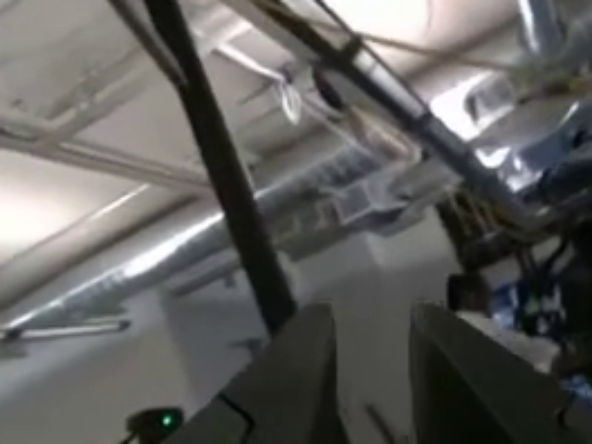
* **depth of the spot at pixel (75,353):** 235 in
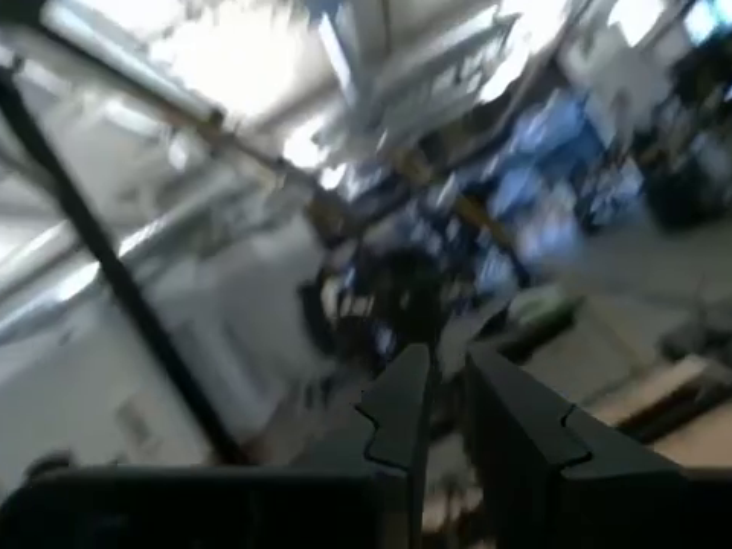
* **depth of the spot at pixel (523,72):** 191 in
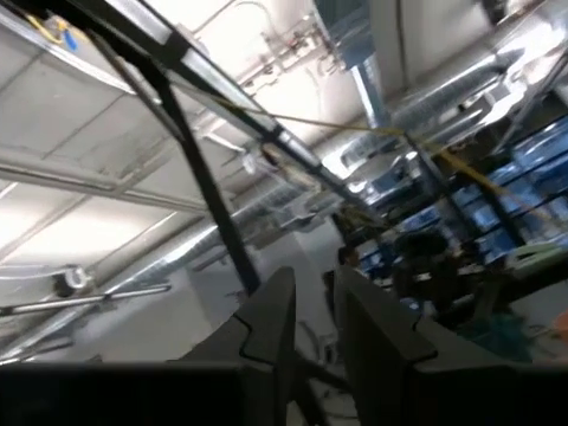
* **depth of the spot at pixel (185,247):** 218 in
